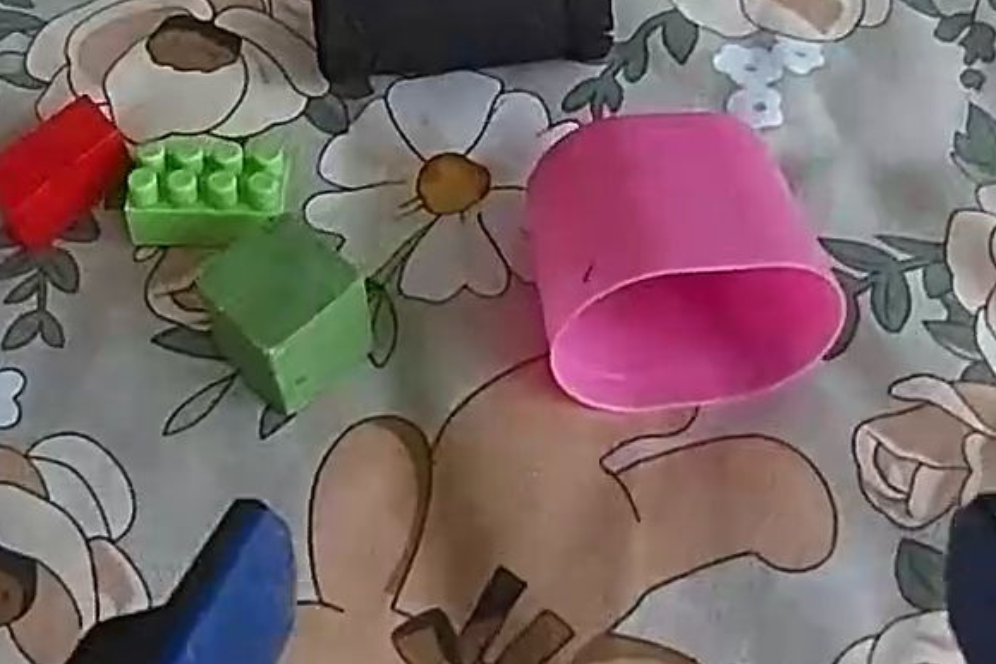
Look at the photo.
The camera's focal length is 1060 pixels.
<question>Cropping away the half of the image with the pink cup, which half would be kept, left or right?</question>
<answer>left</answer>
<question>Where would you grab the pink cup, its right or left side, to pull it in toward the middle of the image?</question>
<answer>left</answer>
